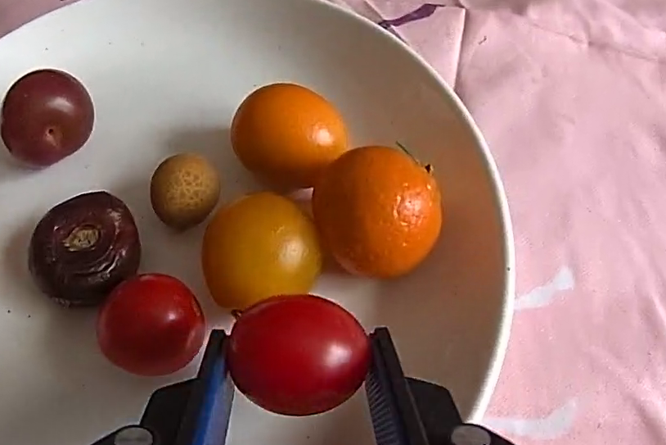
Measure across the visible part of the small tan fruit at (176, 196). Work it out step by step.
Physical span ≈ 2.5 cm
Edge pixels: (157, 216), (210, 164)
Span in the image = √((210 - 157)² + (216 - 164)²) = 74 px
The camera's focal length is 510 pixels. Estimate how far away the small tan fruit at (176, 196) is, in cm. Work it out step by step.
Distance = focal length × physical span / span in the image = 510 × 2.5 / 74 = 17.2 cm
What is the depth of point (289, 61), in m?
0.21
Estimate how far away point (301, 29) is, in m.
0.21
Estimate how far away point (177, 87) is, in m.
0.21
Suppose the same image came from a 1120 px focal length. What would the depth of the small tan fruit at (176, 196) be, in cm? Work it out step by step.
Distance = focal length × physical span / span in the image = 1120 × 2.5 / 74 = 37.8 cm
